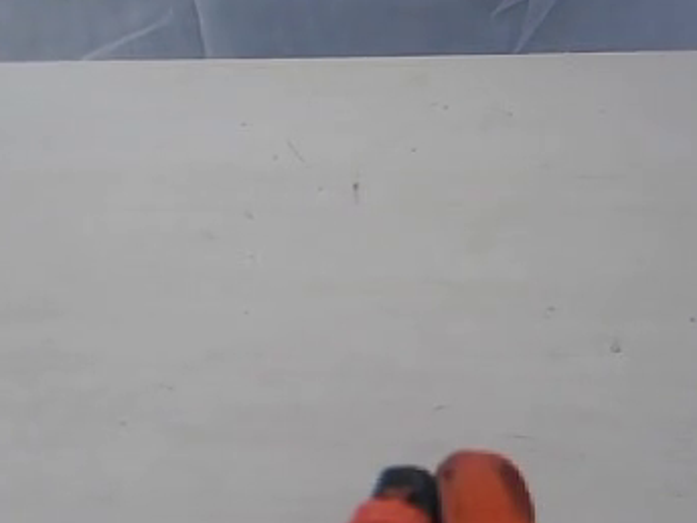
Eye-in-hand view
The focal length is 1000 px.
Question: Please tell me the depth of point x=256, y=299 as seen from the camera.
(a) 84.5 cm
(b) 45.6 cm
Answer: b

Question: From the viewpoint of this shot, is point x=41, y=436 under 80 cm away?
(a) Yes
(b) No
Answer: a

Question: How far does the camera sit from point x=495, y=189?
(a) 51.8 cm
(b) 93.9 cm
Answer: a

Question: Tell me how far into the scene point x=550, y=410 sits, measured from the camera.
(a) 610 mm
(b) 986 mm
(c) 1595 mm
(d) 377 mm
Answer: d

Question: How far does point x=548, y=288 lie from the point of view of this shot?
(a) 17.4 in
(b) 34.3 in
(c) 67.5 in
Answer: a

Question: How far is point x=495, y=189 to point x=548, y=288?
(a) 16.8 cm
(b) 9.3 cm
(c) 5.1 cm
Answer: b

